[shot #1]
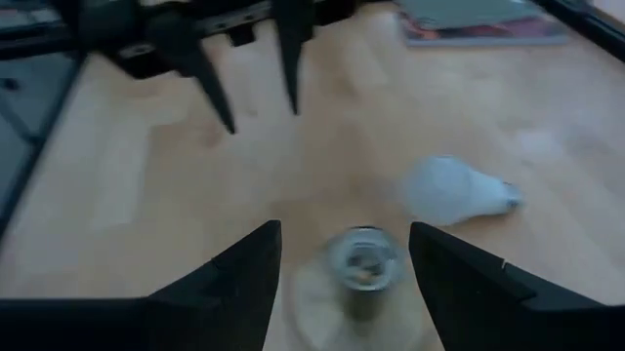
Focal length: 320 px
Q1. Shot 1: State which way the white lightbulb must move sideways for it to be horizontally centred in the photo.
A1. left

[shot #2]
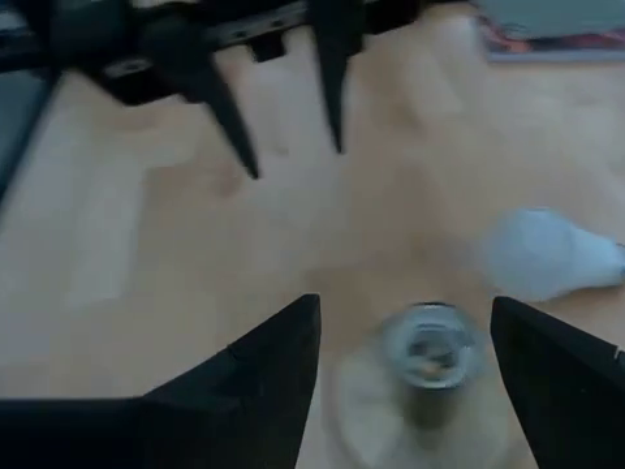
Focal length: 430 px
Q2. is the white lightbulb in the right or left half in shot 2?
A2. right

